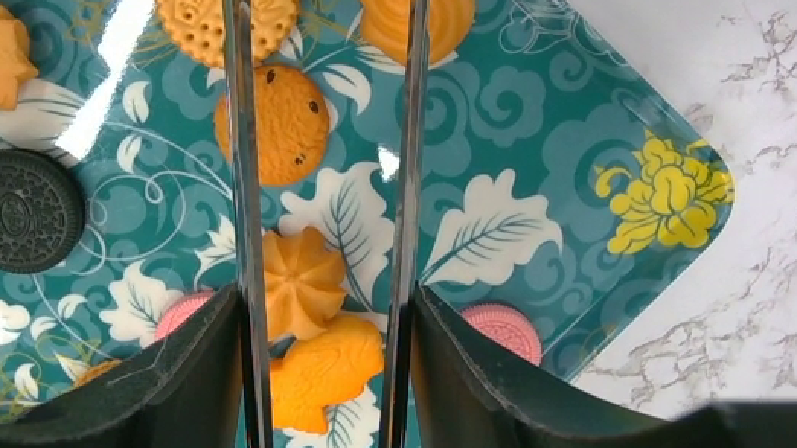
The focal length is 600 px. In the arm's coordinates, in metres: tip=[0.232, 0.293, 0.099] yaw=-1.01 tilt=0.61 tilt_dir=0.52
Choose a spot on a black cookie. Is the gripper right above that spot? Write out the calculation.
Black cookie: pixel (16, 200)
Where the gripper would land: (320, 216)
Error right in the image ≈ -0.108 m
Error up in the image ≈ 0.011 m
Image right, in the arm's axes = (cos(yaw), sin(yaw)) = (cos(-1.01), sin(-1.01)) = (0.532, -0.847)
Image up, in the arm's axes = (-sin(yaw), cos(yaw)) = (0.847, 0.532)
Move = error right · image right + error up · image up = -0.108 · (0.532, -0.847) + 0.011 · (0.847, 0.532) = (-0.048, 0.097) m
New position = tip + move = (0.232, 0.293) + (-0.048, 0.097) = (0.184, 0.390) m
Distance to move = √((-0.048)² + 0.097²) = 0.108 m
Lined up (within 0.02 m)? 0.108 ≥ 0.02, so no
